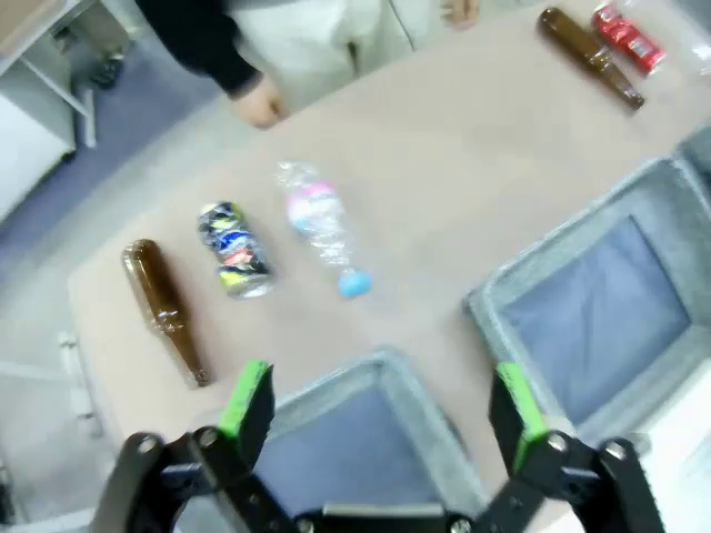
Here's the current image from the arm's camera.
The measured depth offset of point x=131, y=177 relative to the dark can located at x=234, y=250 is 44.7 inches.
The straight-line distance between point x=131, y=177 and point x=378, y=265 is 61.9 inches.
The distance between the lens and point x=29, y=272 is 61.5 inches.
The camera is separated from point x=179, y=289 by 18.8 inches.
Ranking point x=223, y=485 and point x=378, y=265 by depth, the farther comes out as point x=378, y=265.
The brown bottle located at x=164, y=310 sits 17.1 inches from the camera.
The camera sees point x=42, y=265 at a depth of 61.1 inches.
